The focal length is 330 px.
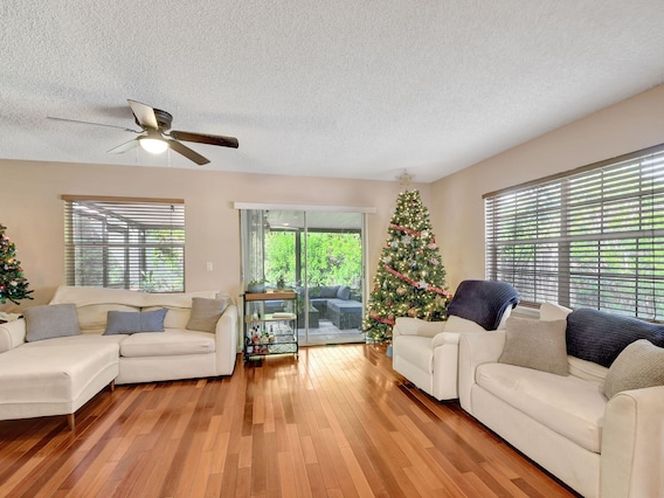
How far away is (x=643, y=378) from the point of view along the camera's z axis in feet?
5.72

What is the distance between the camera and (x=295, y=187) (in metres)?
4.92

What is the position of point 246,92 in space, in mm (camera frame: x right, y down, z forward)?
(-628, -1150, 2469)

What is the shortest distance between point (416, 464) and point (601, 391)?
1.24 meters

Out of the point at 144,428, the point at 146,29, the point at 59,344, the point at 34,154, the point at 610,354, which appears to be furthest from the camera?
the point at 34,154

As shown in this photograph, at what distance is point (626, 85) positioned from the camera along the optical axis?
2.31m

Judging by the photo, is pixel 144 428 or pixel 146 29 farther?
pixel 144 428

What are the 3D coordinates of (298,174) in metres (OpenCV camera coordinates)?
(-0.48, -1.08, 4.87)

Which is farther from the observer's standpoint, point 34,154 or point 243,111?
point 34,154

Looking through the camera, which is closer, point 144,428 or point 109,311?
point 144,428

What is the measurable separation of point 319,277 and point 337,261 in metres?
0.37

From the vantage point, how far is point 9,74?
222cm

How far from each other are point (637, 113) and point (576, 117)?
0.44 metres

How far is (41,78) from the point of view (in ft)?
7.46

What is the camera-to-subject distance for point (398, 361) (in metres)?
3.56

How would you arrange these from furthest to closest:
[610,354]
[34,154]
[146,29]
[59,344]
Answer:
1. [34,154]
2. [59,344]
3. [610,354]
4. [146,29]

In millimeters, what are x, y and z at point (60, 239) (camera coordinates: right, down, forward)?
(-3430, -127, 4312)

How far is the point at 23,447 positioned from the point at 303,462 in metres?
1.99

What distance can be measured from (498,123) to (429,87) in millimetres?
1016

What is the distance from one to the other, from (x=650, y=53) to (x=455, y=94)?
111 cm

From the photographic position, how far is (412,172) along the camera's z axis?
471 cm

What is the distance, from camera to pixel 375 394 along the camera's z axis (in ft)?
10.3

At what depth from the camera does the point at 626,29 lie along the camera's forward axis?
1725 mm
